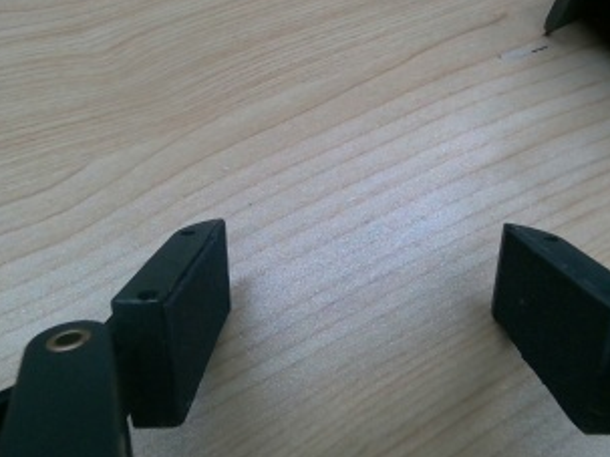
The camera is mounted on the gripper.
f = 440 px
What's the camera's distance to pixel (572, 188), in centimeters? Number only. 12.4
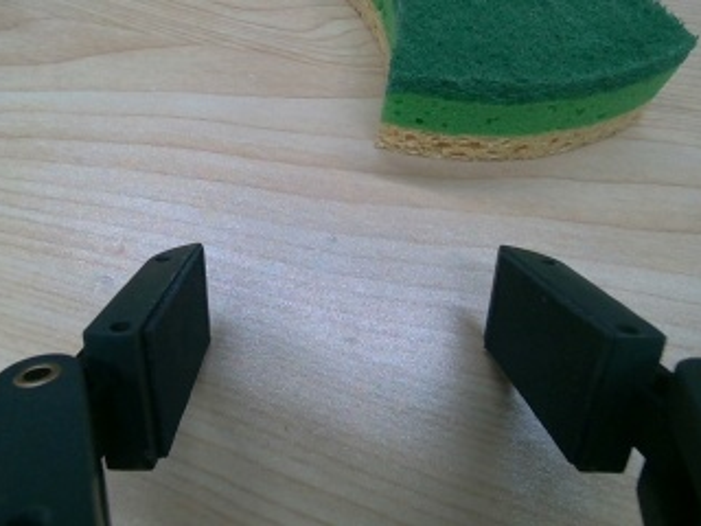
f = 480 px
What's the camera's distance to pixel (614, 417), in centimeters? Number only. 6.9
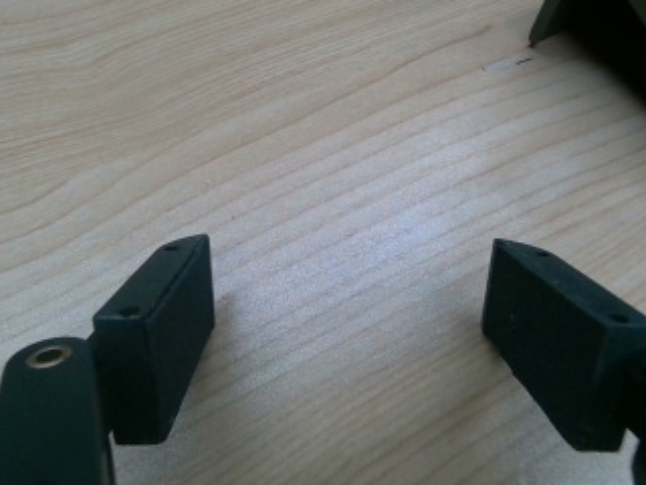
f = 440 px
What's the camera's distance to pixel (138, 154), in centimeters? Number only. 13.0
